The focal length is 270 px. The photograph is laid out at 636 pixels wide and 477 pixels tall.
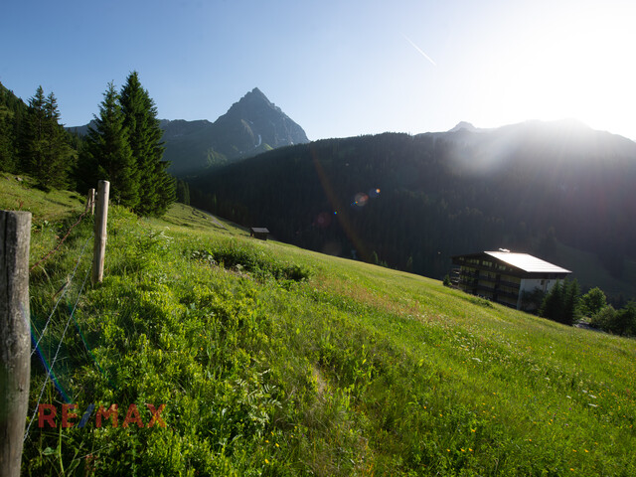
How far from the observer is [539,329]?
57.0 ft

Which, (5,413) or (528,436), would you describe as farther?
(528,436)

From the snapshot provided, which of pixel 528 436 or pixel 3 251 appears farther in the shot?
pixel 528 436

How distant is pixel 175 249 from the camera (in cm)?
1002

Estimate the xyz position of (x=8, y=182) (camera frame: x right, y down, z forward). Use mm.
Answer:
(-35216, -6387, 30797)

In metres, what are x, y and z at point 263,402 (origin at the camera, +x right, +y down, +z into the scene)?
(-0.77, 2.34, 3.85)

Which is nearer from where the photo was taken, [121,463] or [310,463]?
[121,463]

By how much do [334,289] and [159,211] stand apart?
113 feet

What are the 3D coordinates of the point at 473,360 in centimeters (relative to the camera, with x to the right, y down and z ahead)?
(469, 367, 817)

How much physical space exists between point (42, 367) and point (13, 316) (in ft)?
8.02

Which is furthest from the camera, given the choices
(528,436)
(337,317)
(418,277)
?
(418,277)

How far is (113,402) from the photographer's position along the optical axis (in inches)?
129

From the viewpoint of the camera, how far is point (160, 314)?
494 centimetres

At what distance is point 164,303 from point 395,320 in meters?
7.68

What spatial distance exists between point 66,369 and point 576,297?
7400 centimetres

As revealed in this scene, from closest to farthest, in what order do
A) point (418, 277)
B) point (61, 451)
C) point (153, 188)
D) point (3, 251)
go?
point (3, 251) < point (61, 451) < point (153, 188) < point (418, 277)

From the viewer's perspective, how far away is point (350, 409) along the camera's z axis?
423 cm

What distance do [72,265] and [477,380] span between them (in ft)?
33.4

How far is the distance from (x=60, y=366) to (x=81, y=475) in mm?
1679

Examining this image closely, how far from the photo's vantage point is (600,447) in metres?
5.04

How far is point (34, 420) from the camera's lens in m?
2.98

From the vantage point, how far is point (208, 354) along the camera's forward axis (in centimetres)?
448

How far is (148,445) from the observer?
114 inches
